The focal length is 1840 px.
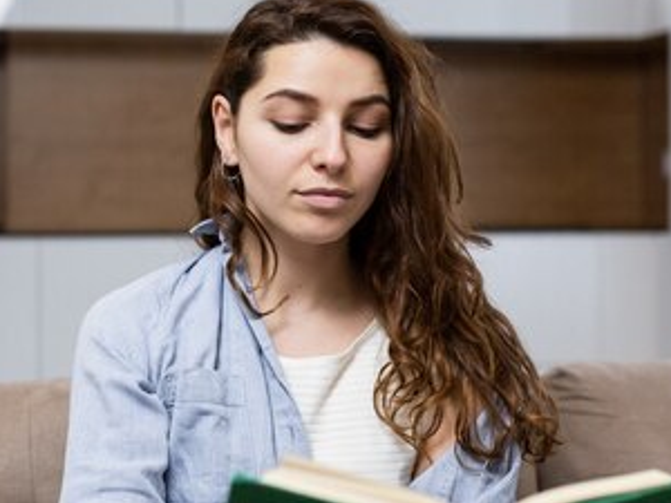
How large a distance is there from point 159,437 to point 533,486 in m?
0.64

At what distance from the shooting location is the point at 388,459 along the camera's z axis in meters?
1.88

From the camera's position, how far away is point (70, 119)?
5.93 meters

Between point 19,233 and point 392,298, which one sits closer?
point 392,298

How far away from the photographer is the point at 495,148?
244 inches

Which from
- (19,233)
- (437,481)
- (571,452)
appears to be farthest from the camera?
(19,233)

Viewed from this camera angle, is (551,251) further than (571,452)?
Yes

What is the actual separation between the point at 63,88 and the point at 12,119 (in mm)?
191

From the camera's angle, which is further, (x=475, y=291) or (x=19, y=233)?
(x=19, y=233)

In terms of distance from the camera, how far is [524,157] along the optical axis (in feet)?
20.4

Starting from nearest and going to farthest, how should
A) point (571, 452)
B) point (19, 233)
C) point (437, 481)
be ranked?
point (437, 481) → point (571, 452) → point (19, 233)

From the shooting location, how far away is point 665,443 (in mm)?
2309

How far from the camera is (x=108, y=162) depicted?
598 cm

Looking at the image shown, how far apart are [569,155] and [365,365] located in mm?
4377

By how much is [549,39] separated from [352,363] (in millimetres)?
4007

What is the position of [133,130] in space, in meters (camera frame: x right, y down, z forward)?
(-0.65, -0.39, 5.97)

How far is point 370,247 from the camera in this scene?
2.05 metres

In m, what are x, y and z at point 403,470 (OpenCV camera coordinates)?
(0.07, 0.22, 1.88)

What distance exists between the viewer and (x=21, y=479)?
6.87 feet

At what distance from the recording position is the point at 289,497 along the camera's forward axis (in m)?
1.28

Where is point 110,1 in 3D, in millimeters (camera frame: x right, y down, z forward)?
(-670, -747, 5526)

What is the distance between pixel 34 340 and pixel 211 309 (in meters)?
3.54

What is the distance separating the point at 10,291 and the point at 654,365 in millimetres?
3249
